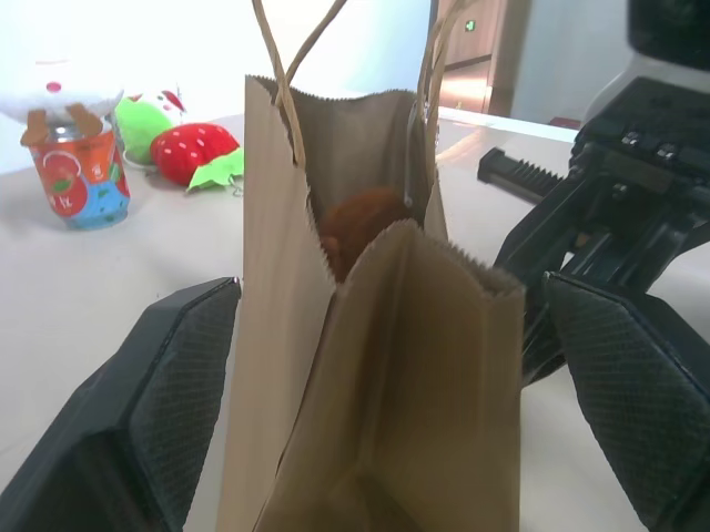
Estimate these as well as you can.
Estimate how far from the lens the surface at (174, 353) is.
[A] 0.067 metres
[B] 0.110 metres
[A]
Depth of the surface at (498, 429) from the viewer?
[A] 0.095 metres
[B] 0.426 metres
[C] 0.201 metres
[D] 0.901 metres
[A]
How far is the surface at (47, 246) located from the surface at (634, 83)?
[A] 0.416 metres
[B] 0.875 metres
[A]
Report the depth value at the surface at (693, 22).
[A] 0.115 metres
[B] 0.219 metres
[A]
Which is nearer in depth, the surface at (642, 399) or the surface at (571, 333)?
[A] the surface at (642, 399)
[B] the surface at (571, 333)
[A]
